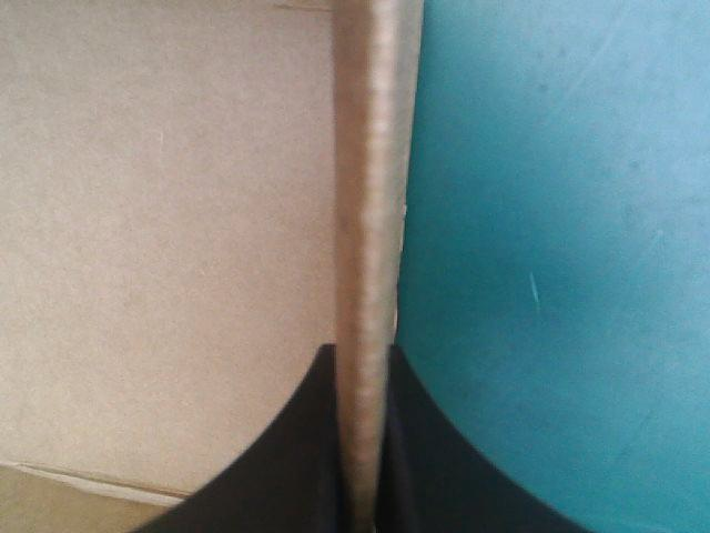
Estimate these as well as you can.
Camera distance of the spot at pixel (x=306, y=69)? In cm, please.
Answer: Approximately 16.5cm
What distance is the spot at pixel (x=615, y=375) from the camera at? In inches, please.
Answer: Approximately 6.4in
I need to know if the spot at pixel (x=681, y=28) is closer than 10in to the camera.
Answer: Yes
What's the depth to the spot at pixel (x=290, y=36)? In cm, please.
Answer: Approximately 16.4cm
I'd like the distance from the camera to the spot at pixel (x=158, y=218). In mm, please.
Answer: Approximately 189mm
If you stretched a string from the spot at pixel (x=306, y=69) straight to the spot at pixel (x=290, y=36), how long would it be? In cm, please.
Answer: Approximately 1.1cm
